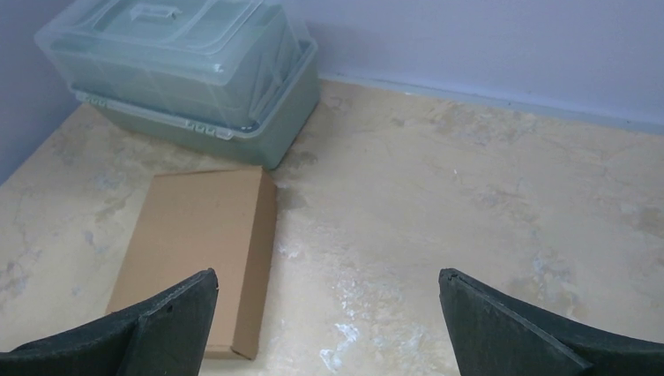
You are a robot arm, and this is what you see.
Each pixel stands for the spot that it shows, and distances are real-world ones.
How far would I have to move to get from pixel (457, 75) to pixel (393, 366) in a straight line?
roughly 481 mm
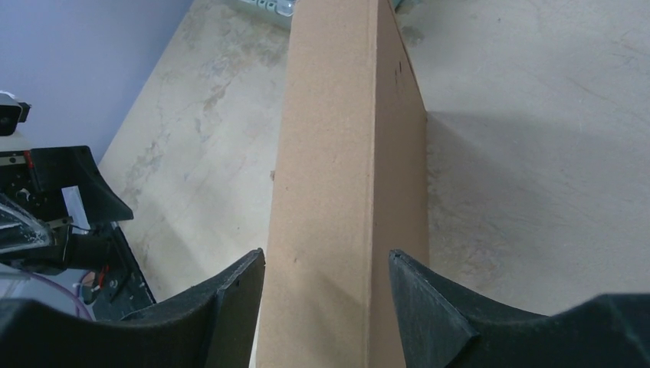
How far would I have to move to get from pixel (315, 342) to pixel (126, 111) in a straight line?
roughly 826 mm
